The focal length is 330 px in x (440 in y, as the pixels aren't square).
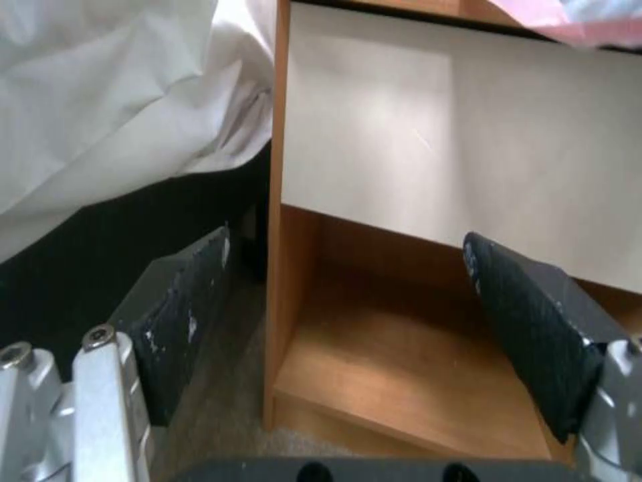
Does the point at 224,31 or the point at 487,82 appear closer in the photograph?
the point at 487,82

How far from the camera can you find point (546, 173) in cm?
27.9

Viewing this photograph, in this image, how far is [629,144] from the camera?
0.26 meters

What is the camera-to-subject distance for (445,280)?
0.65 metres

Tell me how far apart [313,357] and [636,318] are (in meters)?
0.37

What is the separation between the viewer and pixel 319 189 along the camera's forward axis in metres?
0.33

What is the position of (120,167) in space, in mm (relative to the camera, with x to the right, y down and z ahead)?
(-128, -35, 206)

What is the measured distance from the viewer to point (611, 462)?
74 mm

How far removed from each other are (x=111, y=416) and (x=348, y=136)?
26.9 cm

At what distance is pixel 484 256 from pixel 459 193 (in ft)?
0.65

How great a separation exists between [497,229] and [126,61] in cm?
30.4

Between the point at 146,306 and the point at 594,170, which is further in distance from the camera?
the point at 594,170

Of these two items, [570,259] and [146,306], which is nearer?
[146,306]

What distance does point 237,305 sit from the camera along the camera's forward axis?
25.18 inches

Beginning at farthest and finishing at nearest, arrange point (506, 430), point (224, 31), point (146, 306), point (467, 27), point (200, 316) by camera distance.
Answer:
point (506, 430) > point (224, 31) > point (467, 27) > point (200, 316) > point (146, 306)

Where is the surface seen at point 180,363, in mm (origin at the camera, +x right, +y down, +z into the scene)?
(-42, 27, 97)

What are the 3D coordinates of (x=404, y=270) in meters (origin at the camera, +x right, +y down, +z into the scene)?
(0.169, 0.045, 0.661)

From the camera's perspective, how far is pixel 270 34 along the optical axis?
409mm

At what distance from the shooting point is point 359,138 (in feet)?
0.99

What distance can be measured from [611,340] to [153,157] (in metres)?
0.26

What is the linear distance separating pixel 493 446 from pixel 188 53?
47.4 cm

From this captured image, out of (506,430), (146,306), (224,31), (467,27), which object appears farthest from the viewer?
(506,430)

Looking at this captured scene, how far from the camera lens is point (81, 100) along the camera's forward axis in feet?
0.50
